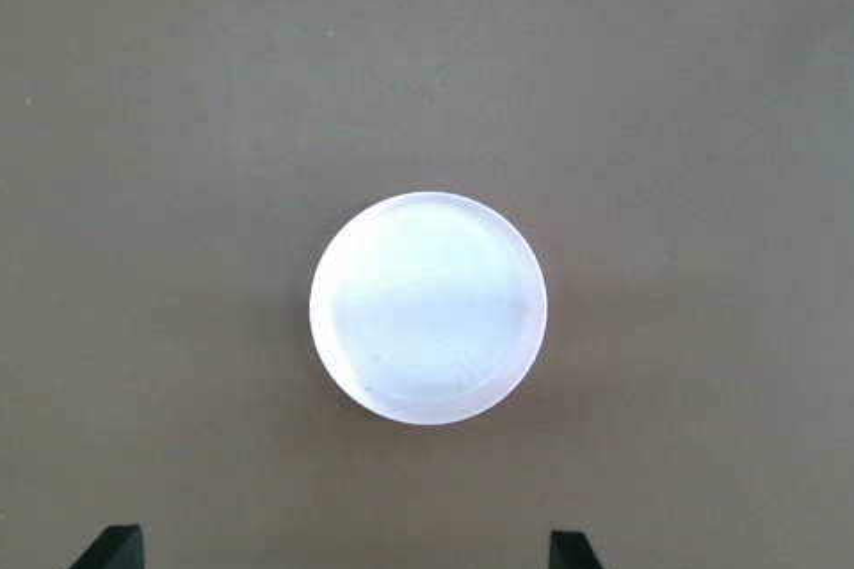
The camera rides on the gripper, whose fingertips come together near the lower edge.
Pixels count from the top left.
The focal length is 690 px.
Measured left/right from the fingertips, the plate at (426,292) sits 0.037 metres to the right.
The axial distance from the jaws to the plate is 0.385 metres.
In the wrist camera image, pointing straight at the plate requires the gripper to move up.
